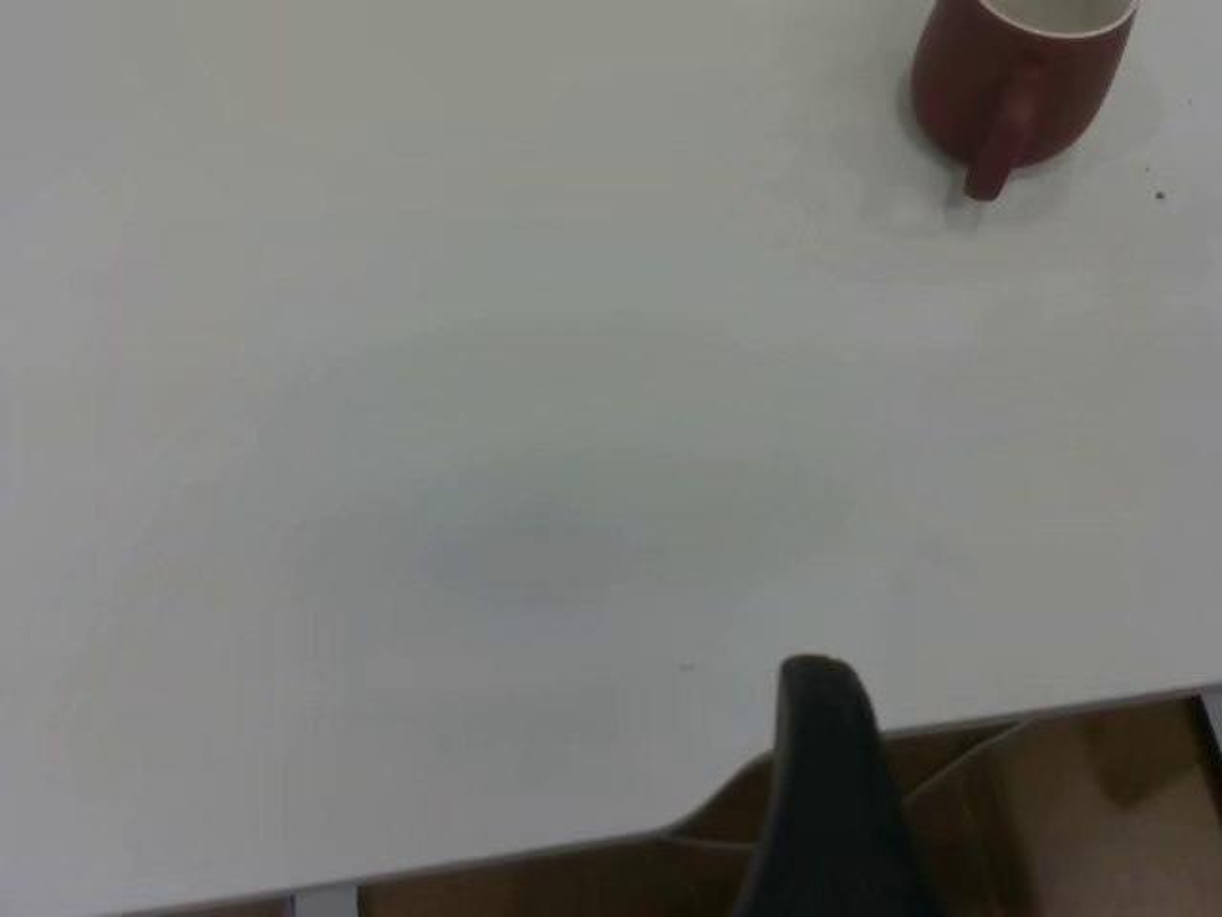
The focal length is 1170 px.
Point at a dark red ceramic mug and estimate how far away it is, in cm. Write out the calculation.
Position in the image: (1012, 75)
Edge pixels: (913, 100), (1102, 100)
Apparent size = 1102 - 913 = 189 px
True size ≈ 8.7 cm
Distance from the camera = focal length * true size / apparent size = 1170 * 8.7 / 189 = 53.9 cm
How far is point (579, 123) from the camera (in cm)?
58.6
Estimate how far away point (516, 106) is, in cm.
58.9
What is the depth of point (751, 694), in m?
0.463
